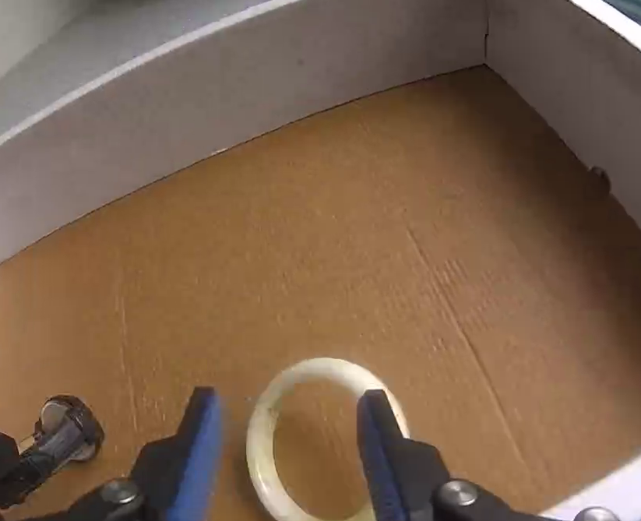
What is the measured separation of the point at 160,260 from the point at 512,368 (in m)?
0.220

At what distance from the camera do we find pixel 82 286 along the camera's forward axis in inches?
11.90

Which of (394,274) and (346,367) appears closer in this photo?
(346,367)

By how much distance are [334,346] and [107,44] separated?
0.543 meters

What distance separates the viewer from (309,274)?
0.268 meters

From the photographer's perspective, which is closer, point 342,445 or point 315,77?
point 342,445

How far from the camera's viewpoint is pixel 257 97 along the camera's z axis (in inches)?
12.54

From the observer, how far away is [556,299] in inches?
8.93

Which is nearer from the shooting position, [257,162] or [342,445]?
[342,445]

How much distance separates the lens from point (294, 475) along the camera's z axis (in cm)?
20.4

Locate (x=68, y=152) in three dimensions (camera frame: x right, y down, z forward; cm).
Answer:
(-17.5, -7.7, 29.6)

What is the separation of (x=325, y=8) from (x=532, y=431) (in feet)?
0.887

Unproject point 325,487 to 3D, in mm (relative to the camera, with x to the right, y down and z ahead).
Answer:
(3, 102, 198)

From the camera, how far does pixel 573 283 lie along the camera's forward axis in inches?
9.03

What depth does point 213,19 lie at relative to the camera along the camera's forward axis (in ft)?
1.670

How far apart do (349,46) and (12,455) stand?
12.27 inches

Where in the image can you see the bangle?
(325, 472)

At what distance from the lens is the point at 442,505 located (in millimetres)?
76

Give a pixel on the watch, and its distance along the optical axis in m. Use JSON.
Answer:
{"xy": [86, 422], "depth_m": 0.216}
